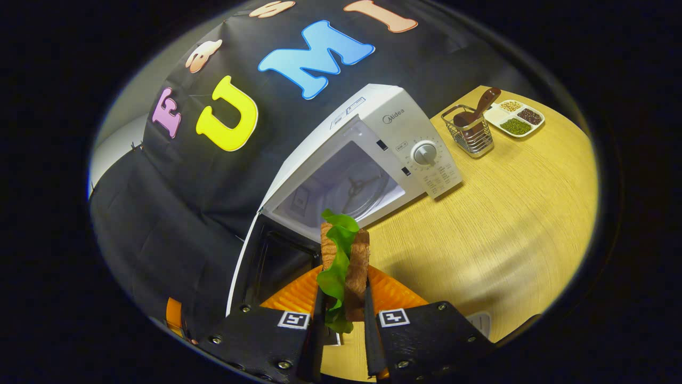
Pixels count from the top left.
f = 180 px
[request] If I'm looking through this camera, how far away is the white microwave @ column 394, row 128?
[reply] ~0.220 m
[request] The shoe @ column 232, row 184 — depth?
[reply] no shoe in this image
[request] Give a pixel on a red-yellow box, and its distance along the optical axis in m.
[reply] no red-yellow box in this image
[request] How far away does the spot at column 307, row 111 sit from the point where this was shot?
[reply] ~0.527 m
